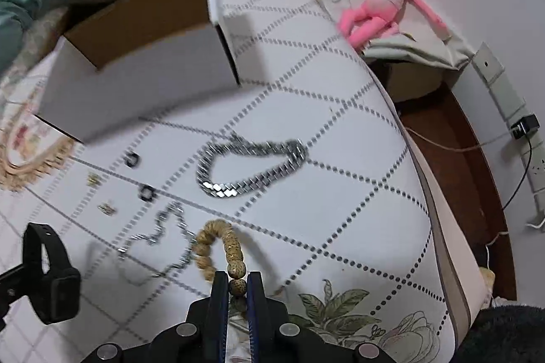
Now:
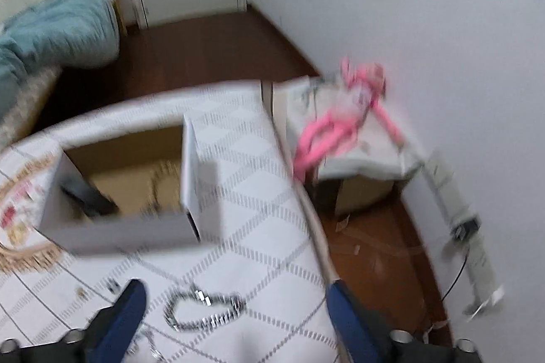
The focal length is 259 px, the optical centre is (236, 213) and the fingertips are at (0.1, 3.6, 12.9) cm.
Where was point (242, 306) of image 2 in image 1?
[303, 154]
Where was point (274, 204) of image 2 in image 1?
[326, 46]
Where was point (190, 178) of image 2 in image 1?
[221, 4]
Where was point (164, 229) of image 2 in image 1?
[193, 73]
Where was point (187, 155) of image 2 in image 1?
out of view
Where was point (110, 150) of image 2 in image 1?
[120, 27]
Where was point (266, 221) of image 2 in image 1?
[319, 56]
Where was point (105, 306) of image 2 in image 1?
[122, 186]
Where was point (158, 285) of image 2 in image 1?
[188, 144]
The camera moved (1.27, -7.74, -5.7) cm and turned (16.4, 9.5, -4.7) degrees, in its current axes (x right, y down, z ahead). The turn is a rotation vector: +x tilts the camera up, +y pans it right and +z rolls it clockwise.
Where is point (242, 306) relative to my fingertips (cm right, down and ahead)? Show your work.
In image 1: (303, 154)
Lens distortion: too large to triangulate
Estimated depth: about 24.3 cm
Right of the camera: about 0.6 cm
Down from the camera: about 9.1 cm
From the fingertips = (right, down, depth) - fingertips = (0.6, 9.1, 24.3) - (0.1, 3.6, 12.9) = (0.5, 5.5, 11.4) cm
Would closing now pinch that exact spot? no
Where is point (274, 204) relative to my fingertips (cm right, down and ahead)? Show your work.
In image 1: (326, 46)
Lens distortion: too large to triangulate
Estimated depth: about 29.5 cm
Right of the camera = (x - centre x) * depth / focal length = (274 - 236) * 29.5 / 259 = 4.3 cm
Down from the camera = (y - centre y) * depth / focal length = (204 - 213) * 29.5 / 259 = -1.0 cm
From the fingertips = (right, down, depth) - fingertips = (4.3, -1.0, 29.5) - (0.1, 3.6, 12.9) = (4.2, -4.6, 16.6) cm
Would closing now pinch that exact spot? no
